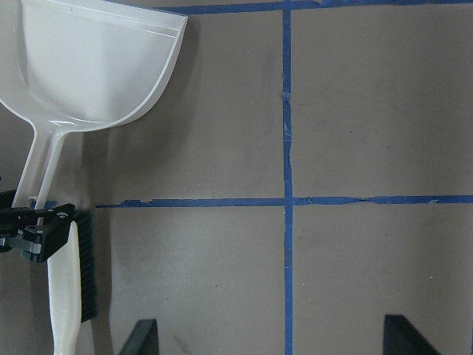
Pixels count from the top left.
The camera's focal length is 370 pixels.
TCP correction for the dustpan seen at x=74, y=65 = 22.2 centimeters to the left and 18.1 centimeters up
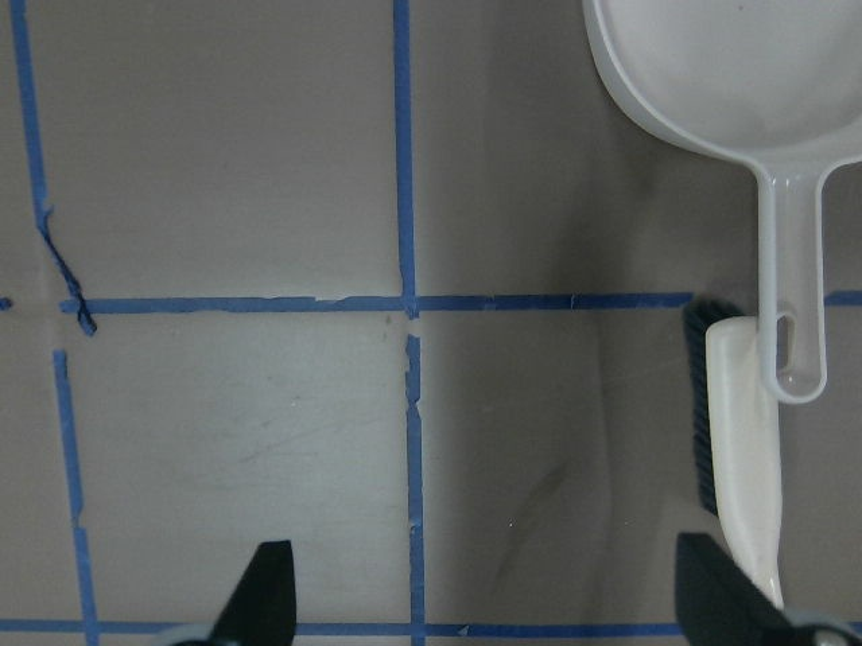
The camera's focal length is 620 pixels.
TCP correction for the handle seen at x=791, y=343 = 17.4 centimeters to the right and 2.8 centimeters up
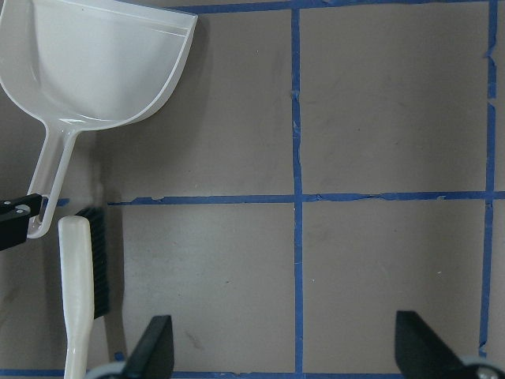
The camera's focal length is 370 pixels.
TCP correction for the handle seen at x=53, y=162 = 23.9 centimeters to the left and 6.0 centimeters up
